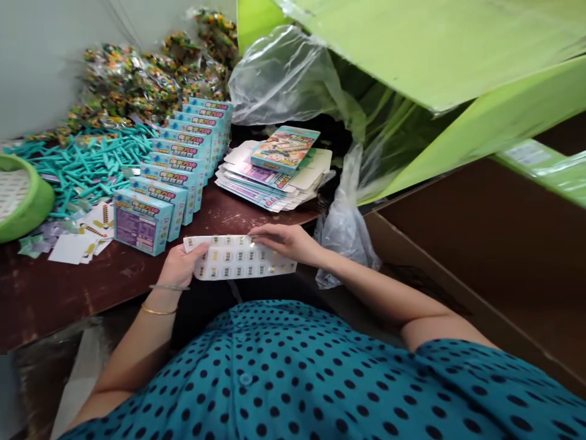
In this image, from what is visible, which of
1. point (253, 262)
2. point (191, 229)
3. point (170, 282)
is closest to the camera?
point (170, 282)

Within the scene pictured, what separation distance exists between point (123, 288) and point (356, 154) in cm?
73.3

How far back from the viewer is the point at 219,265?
321 millimetres

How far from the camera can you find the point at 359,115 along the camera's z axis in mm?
567

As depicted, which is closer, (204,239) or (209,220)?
(204,239)

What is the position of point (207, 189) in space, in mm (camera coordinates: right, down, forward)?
(-256, -123, 535)

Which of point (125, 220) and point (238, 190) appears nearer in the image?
point (125, 220)

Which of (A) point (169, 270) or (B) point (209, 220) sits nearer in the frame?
(A) point (169, 270)

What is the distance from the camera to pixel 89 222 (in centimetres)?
40.0

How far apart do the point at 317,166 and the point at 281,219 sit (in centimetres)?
23.0

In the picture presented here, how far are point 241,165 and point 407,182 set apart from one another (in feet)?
1.28

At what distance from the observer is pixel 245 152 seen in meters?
0.57

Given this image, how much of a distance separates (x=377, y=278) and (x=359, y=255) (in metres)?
0.20

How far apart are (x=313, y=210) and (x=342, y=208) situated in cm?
8.9

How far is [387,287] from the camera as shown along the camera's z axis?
1.139 feet

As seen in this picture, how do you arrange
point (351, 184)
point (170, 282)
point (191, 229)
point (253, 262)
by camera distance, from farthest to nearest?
point (351, 184) → point (191, 229) → point (253, 262) → point (170, 282)

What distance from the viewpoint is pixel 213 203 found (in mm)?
520

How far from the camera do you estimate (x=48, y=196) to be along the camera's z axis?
0.37 metres

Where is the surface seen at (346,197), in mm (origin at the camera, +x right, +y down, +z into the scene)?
(124, -74, 521)

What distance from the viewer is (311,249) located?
32.9 centimetres

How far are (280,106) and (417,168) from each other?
413 millimetres

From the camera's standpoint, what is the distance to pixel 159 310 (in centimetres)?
27.0

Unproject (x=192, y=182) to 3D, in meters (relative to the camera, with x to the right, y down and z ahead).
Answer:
(-0.236, -0.120, 0.412)
